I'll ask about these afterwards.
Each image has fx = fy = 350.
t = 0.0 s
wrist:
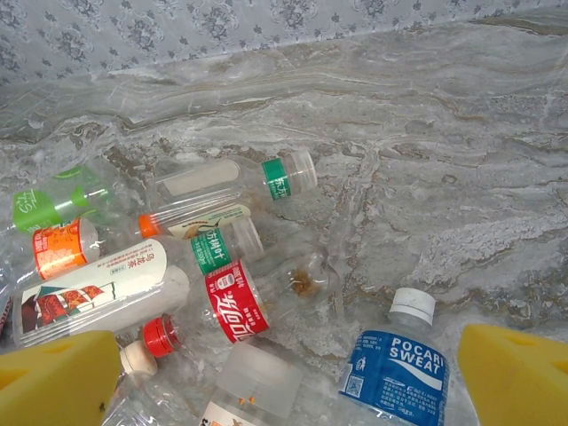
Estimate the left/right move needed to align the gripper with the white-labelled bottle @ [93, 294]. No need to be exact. left: 6 in
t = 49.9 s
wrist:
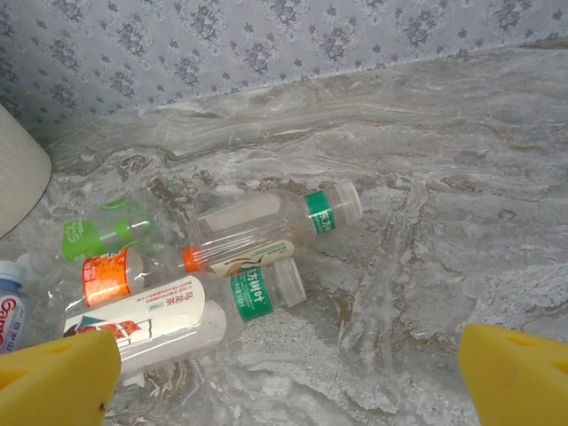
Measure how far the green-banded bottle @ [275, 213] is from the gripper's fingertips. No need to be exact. 10 in
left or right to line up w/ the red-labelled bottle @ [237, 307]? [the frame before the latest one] left
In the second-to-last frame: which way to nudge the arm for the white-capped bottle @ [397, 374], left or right right
